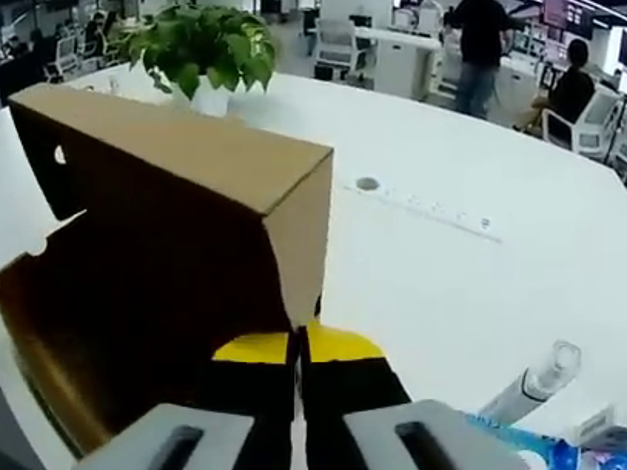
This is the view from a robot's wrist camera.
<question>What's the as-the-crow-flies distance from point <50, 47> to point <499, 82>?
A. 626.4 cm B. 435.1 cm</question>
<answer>A</answer>
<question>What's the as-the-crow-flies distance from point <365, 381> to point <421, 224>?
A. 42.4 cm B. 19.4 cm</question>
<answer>A</answer>
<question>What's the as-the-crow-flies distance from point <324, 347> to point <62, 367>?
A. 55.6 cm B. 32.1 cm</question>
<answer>B</answer>
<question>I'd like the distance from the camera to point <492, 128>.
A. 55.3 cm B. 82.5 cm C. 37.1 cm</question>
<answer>B</answer>
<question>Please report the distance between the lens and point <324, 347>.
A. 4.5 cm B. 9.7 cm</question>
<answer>B</answer>
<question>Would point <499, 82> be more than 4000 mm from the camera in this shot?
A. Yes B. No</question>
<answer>B</answer>
